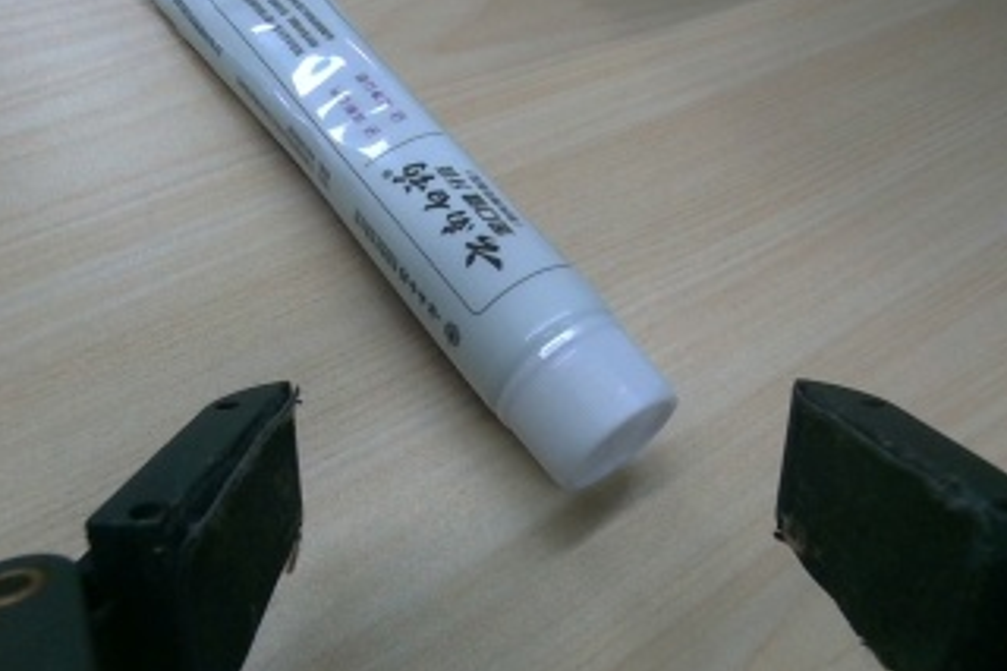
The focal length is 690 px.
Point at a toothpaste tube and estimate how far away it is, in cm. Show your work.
Position in the image: (451, 244)
Edge pixels: (366, 246), (471, 160)
Span in the image = √((471 − 366)² + (246 − 160)²) = 136 px
True span ≈ 2.8 cm
Distance = focal length × true span ÷ span in the image = 690 × 2.8 ÷ 136 = 14.2 cm
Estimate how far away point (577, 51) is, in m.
0.208
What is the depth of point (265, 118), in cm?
16.5
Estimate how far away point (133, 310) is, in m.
0.146
